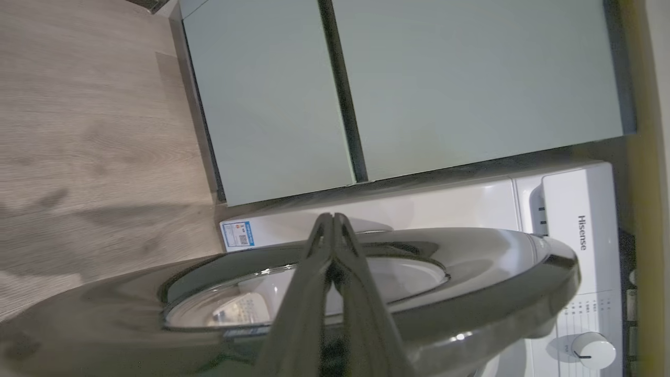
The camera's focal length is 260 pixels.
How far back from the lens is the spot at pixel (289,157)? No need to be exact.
55 centimeters from the camera.
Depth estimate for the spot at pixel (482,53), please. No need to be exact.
Maybe 36 centimeters.
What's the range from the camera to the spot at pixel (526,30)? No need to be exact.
Estimated at 33 centimeters.
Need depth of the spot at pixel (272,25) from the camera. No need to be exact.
50 centimeters.
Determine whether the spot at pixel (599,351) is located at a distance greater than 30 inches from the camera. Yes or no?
No.
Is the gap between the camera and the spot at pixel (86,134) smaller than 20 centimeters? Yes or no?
No.
